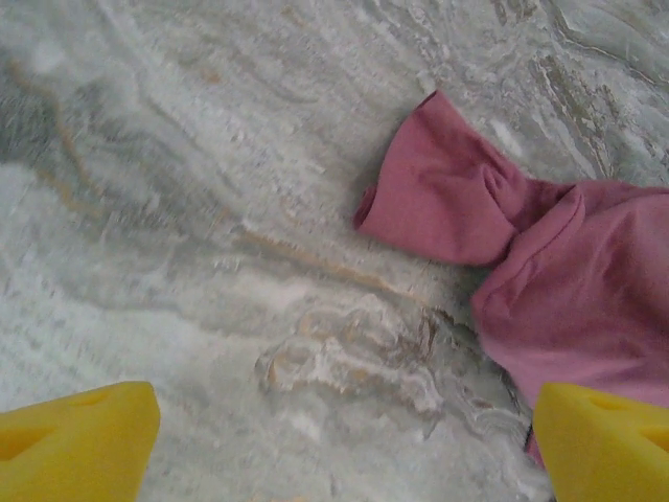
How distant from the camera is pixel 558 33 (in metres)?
0.324

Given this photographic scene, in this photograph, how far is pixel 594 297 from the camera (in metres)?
0.248

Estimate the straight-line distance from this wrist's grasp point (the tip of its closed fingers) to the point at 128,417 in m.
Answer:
0.046

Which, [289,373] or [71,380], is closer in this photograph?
[71,380]

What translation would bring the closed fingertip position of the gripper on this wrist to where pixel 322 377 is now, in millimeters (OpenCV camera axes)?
(-9, 25, 102)

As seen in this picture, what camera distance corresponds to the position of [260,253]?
0.631 feet

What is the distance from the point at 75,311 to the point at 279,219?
0.093 metres

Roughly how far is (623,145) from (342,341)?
0.986 feet

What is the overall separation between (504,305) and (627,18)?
13.28 inches

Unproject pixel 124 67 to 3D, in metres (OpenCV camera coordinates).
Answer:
(-0.095, -0.082, 0.180)

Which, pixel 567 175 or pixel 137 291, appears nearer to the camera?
pixel 137 291

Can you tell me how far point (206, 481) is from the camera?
167 mm

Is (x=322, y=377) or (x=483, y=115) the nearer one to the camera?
(x=322, y=377)

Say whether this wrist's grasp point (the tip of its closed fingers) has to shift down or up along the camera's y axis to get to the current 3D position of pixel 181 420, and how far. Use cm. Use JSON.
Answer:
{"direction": "down", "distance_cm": 3.4}

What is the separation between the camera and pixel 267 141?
0.203m

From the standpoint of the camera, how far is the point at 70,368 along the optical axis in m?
0.154

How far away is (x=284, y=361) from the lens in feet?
0.620

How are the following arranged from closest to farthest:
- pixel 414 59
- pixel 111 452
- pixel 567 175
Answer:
pixel 111 452 → pixel 414 59 → pixel 567 175

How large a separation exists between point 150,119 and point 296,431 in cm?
15.5

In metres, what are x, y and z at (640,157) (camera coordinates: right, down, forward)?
(0.255, -0.080, 0.344)

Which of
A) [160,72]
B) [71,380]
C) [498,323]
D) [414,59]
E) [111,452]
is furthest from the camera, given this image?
[414,59]

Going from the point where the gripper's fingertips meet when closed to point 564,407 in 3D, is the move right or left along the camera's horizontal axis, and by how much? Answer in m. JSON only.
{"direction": "right", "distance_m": 0.044}

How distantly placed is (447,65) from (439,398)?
0.206m

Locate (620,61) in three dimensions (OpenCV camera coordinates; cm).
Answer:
(24.7, -16.8, 35.7)

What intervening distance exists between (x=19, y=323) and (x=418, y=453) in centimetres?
18.6

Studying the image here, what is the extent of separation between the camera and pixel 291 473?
182mm

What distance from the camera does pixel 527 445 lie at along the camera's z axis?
0.238 metres
